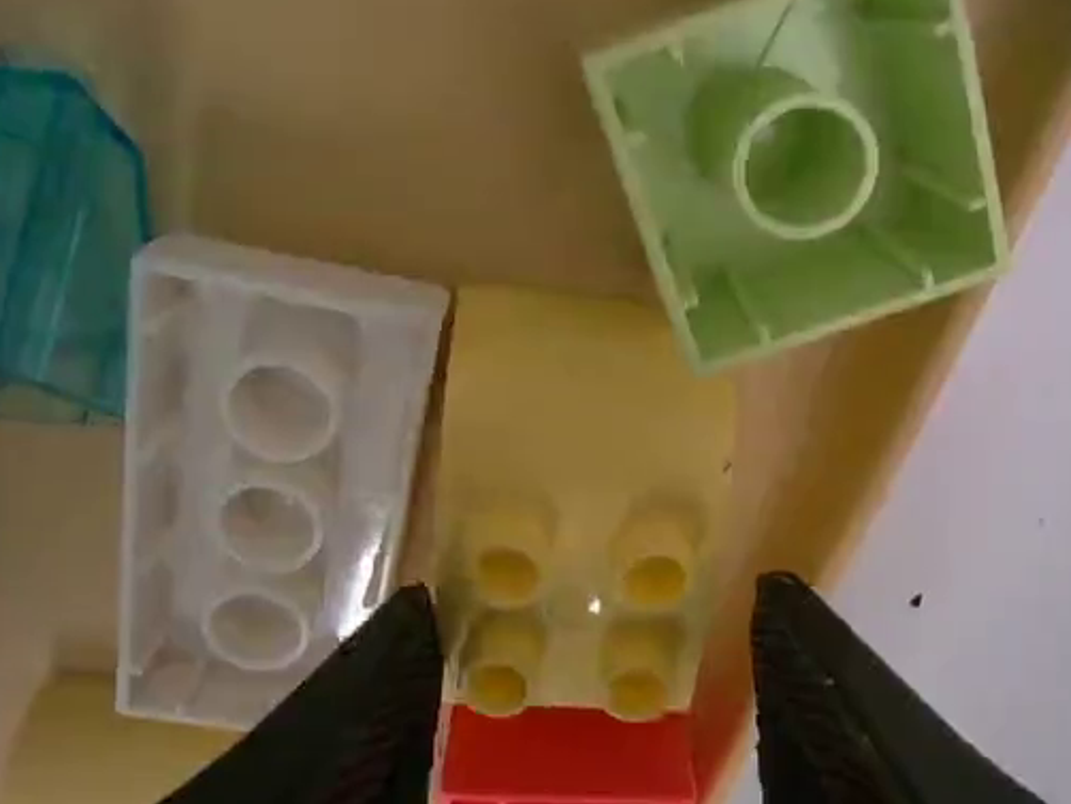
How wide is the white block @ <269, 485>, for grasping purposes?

3.3 cm

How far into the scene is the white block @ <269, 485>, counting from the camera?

9.8 cm

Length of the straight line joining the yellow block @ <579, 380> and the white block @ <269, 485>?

4.1 cm

